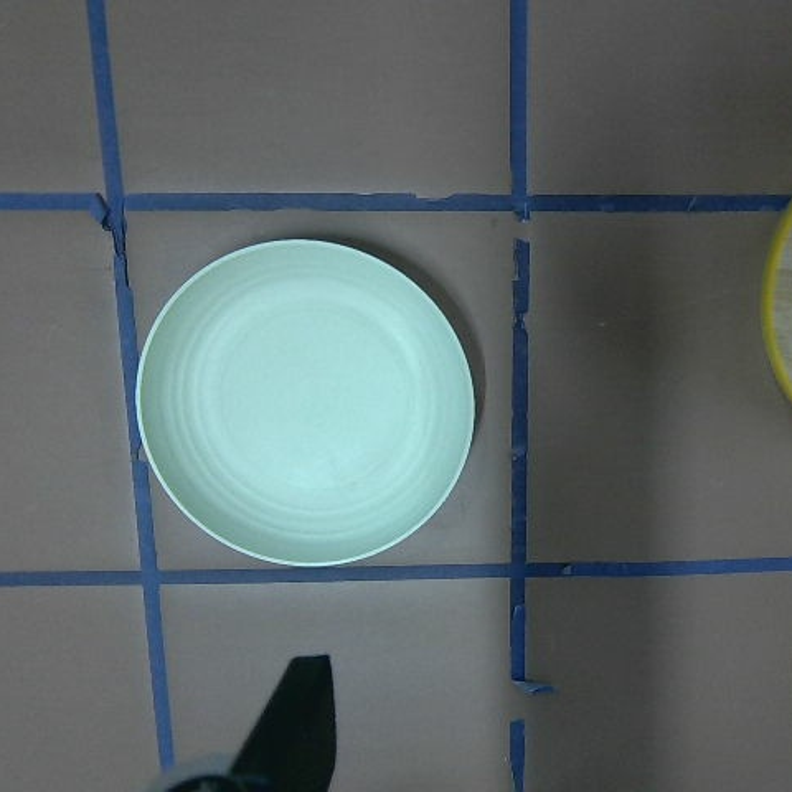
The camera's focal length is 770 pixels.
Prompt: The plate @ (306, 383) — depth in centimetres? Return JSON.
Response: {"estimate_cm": 48.0}

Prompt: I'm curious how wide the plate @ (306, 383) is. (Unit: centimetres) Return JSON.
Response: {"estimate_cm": 20.0}

